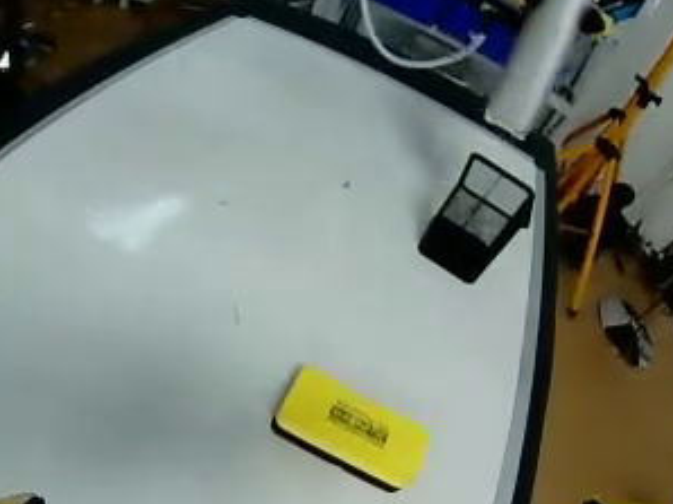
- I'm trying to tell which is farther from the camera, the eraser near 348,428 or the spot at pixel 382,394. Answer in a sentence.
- Between the eraser near 348,428 and the spot at pixel 382,394, the greater distance from the camera belongs to the spot at pixel 382,394.
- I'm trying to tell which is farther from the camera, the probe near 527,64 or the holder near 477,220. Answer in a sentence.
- Between the probe near 527,64 and the holder near 477,220, the greater distance from the camera belongs to the holder.
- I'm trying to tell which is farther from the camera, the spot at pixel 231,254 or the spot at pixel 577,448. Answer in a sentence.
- Between the spot at pixel 231,254 and the spot at pixel 577,448, the greater distance from the camera belongs to the spot at pixel 577,448.
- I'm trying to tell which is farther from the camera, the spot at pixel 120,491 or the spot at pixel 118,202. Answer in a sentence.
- Between the spot at pixel 120,491 and the spot at pixel 118,202, the greater distance from the camera belongs to the spot at pixel 118,202.
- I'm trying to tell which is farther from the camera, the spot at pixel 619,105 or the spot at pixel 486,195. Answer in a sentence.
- Between the spot at pixel 619,105 and the spot at pixel 486,195, the greater distance from the camera belongs to the spot at pixel 619,105.
